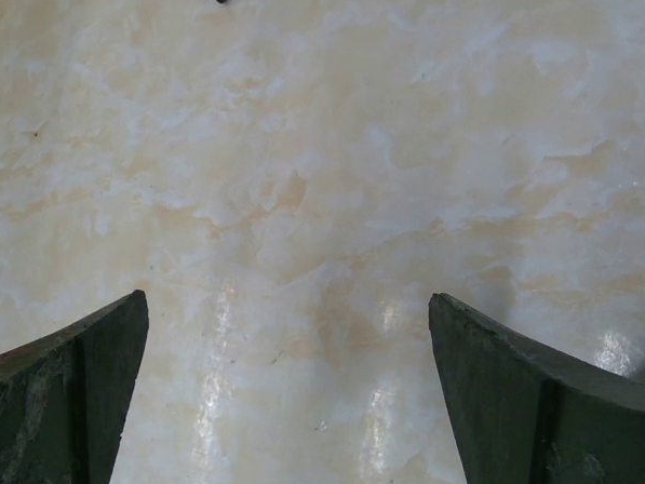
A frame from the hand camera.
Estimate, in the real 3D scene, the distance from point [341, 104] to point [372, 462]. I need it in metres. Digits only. 0.183
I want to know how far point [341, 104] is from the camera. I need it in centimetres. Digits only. 25.5
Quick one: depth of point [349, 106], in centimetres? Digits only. 25.3
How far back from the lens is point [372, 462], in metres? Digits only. 0.221
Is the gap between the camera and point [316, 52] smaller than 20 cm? no
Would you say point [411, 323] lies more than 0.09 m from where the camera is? yes
